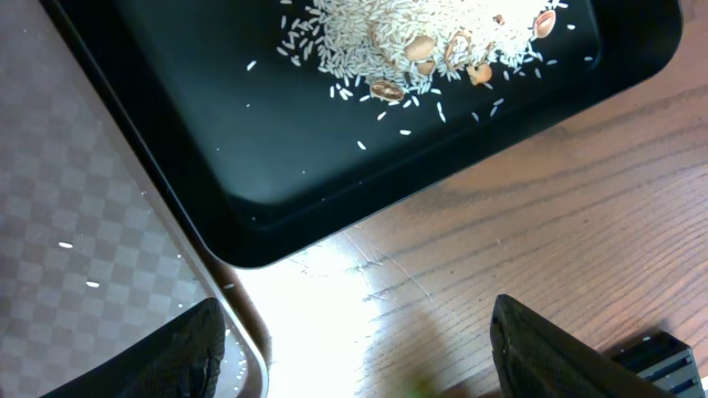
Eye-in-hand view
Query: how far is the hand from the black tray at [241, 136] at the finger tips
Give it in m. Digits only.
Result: 0.149
